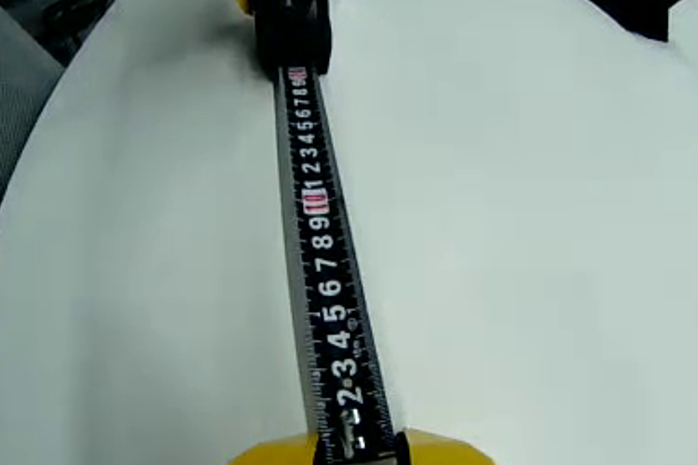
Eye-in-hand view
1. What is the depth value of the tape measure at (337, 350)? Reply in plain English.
The tape measure at (337, 350) is at a depth of 13cm.
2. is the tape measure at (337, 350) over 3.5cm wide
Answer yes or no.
No
